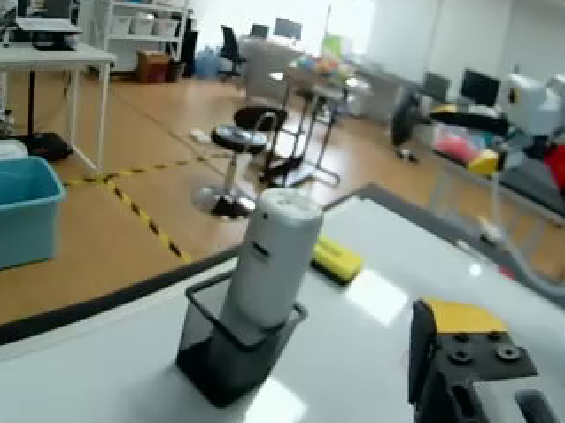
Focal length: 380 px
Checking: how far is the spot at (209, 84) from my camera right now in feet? 15.9 feet
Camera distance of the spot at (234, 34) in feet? 16.3 feet
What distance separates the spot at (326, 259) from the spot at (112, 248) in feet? 4.4 feet
